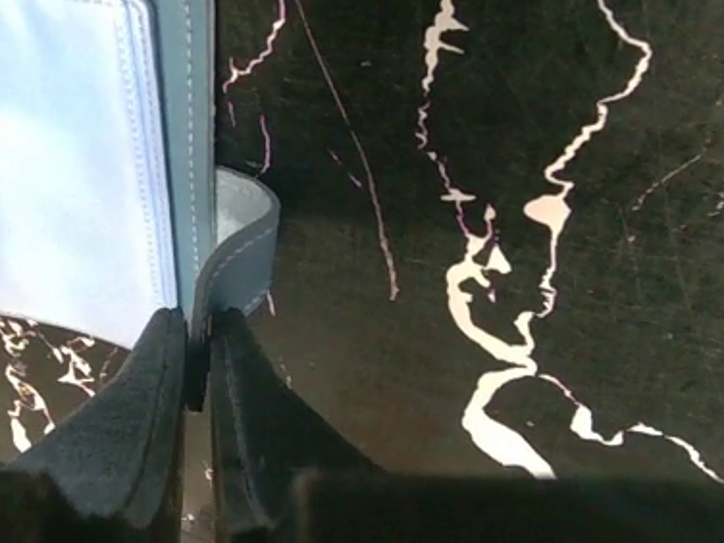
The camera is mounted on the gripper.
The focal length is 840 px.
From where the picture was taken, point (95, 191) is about 6.7 inches away.
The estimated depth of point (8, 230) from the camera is 7.3 inches.
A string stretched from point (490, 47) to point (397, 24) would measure 0.6 inches.
